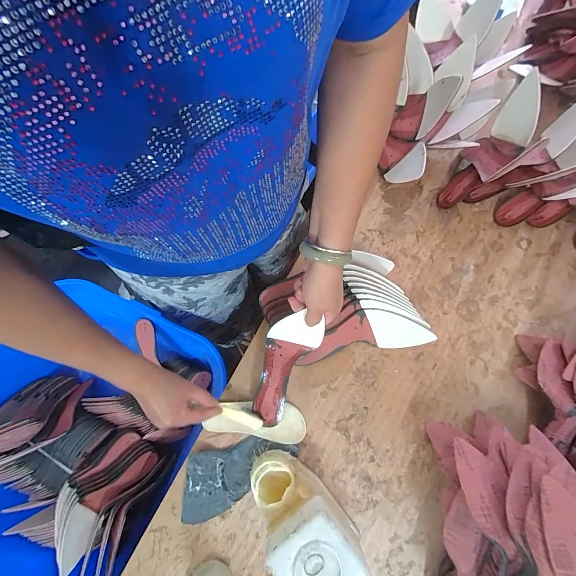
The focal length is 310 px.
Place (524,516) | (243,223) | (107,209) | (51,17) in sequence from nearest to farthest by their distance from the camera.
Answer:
(51,17), (107,209), (243,223), (524,516)

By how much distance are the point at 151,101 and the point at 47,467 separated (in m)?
0.874

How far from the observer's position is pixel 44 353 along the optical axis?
0.352m

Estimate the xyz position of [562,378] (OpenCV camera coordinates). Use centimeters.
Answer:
(46.3, 15.4, 49.8)

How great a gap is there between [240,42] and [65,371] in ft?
3.033

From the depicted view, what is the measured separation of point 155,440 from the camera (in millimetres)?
695

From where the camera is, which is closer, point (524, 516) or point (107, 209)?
point (107, 209)

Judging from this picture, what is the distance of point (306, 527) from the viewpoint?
1.298ft

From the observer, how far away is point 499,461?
0.432 m

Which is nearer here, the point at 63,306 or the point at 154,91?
the point at 154,91

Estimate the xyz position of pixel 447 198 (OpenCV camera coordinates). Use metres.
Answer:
(0.333, -0.184, 0.646)

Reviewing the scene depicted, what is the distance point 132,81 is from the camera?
0.534ft

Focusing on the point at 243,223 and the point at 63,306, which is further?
the point at 63,306

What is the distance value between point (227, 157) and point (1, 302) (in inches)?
11.59

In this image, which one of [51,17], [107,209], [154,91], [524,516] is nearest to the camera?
[51,17]

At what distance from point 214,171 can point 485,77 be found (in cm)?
87.3

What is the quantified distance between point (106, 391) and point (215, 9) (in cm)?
88.6

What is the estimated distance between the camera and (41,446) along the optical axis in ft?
2.277

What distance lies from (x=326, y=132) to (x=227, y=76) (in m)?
0.186

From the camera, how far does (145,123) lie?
17.5cm

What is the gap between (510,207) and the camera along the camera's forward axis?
635 millimetres

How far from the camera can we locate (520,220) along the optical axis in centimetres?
62.3

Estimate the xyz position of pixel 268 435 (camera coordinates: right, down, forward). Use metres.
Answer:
(-0.035, 0.264, 0.531)
